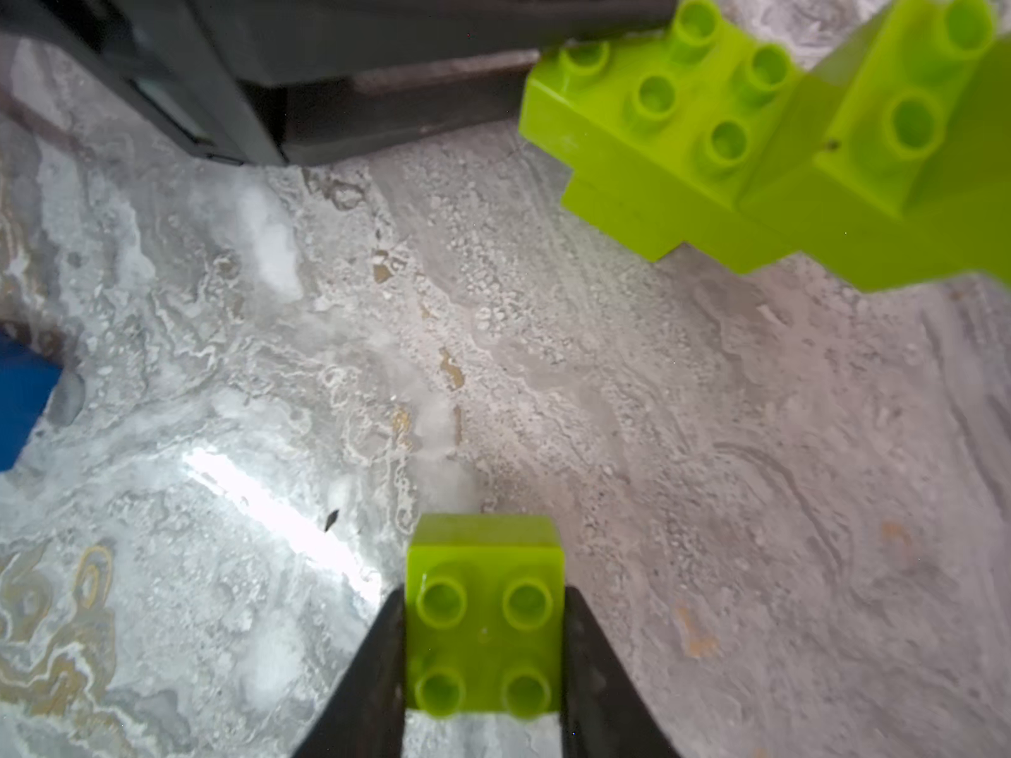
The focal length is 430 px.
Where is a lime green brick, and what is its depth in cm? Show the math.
Pixel: (656, 112)
Edge pixels: (520, 127), (768, 138)
Apparent size = √((768 − 520)² + (138 − 127)²) = 248 px
Physical size ≈ 5.1 cm
Depth = focal length × physical size / apparent size = 430 × 5.1 / 248 = 8.8 cm
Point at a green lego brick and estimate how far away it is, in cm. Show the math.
Pixel: (484, 564)
Edge pixels: (406, 615), (561, 616)
Apparent size = √((561 − 406)² + (616 − 615)²) = 155 px
Physical size ≈ 3.2 cm
Depth = focal length × physical size / apparent size = 430 × 3.2 / 155 = 8.9 cm
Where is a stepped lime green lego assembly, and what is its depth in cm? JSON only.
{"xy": [901, 162], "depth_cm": 6.3}
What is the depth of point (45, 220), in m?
0.124
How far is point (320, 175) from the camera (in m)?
0.125
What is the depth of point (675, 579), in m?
0.120
